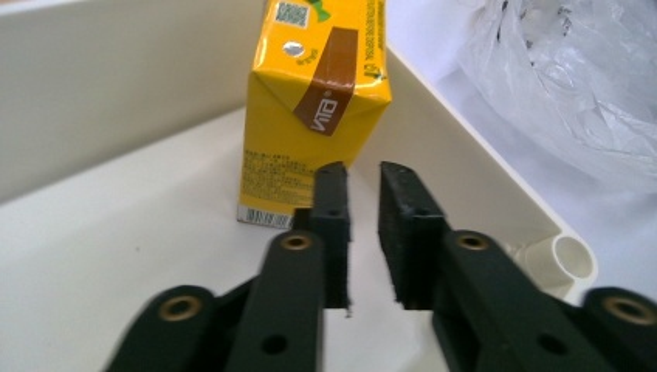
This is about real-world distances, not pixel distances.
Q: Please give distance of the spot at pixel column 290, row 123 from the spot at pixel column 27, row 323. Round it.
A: About 14 centimeters.
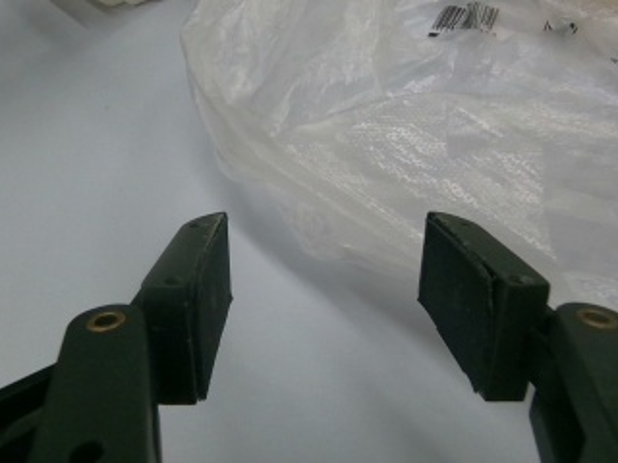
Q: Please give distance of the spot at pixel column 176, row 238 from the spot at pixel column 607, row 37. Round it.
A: About 22 centimeters.
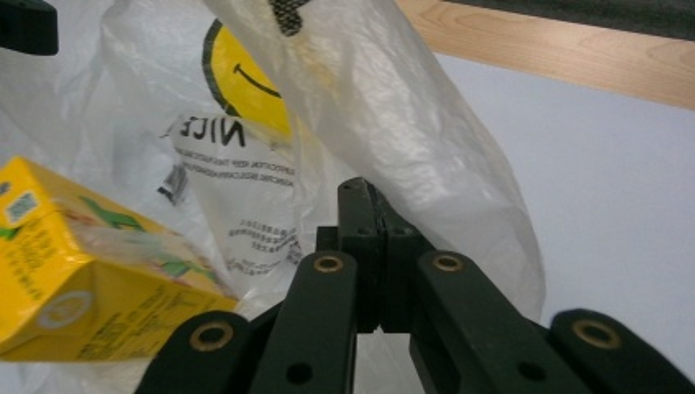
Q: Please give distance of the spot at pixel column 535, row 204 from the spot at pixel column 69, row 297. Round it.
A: About 21 centimeters.
